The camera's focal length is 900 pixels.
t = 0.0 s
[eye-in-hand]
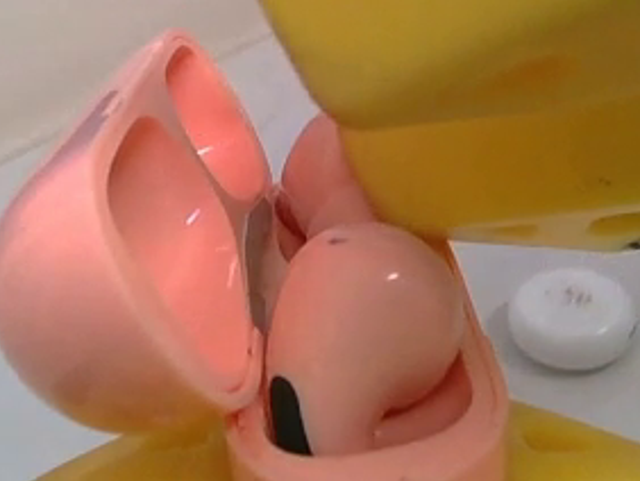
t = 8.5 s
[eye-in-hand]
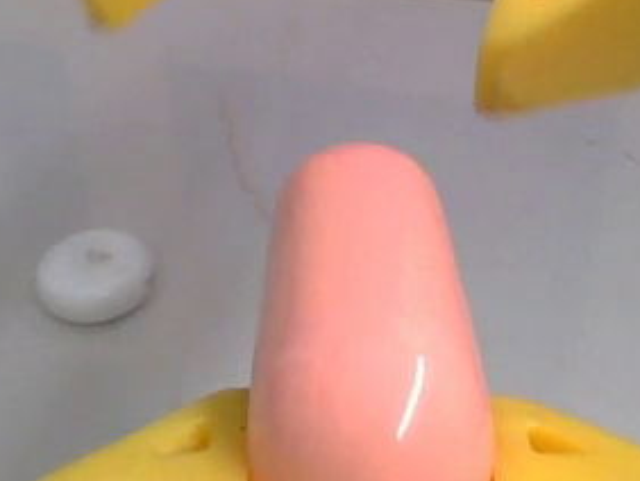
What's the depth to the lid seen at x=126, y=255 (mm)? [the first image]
56 millimetres.
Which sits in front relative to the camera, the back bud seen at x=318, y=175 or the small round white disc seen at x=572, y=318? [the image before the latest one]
The back bud.
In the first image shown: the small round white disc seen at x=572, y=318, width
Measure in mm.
49 millimetres.
